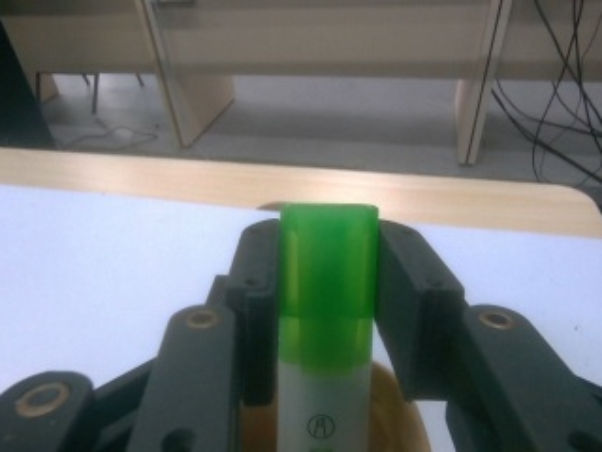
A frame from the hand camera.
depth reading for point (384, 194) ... 35.7 cm
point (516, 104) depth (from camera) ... 183.8 cm
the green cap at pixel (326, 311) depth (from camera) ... 9.2 cm
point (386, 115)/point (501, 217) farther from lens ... Point (386, 115)
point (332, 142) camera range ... 173.3 cm
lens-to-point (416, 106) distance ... 195.4 cm
